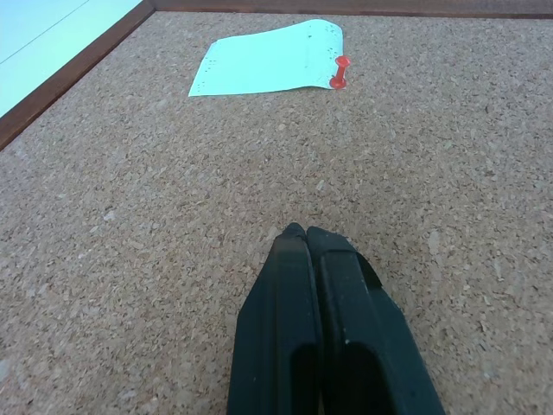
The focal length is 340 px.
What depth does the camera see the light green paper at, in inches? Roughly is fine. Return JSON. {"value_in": 7}
